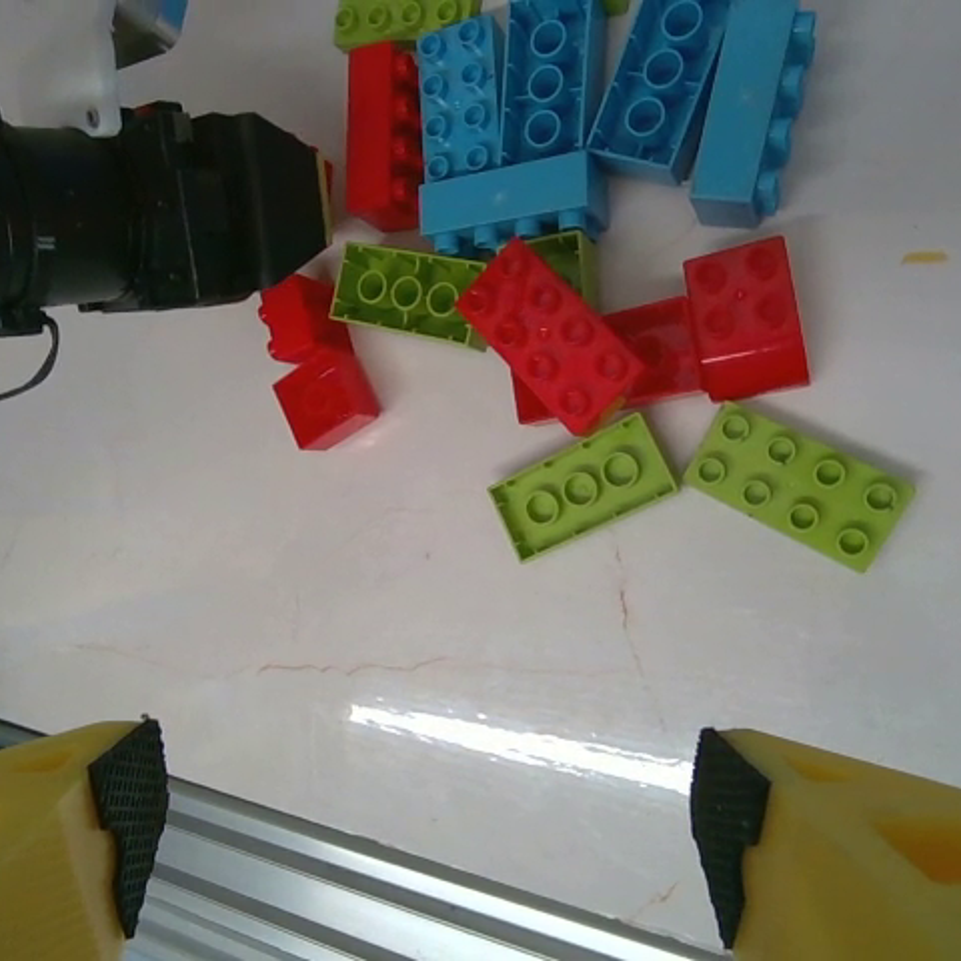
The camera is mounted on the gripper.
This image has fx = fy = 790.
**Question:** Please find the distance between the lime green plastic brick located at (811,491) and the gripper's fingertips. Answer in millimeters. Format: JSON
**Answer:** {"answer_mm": 206}

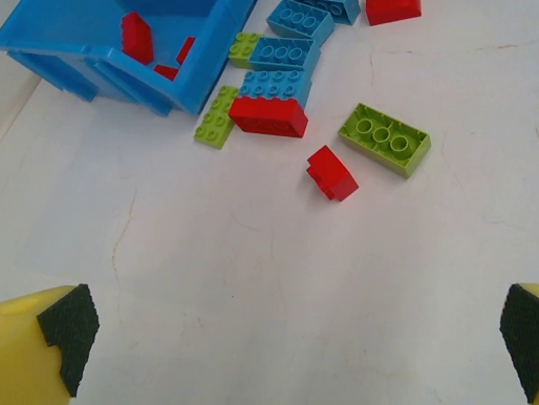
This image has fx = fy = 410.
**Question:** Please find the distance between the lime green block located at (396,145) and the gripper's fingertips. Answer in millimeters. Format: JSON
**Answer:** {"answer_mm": 236}

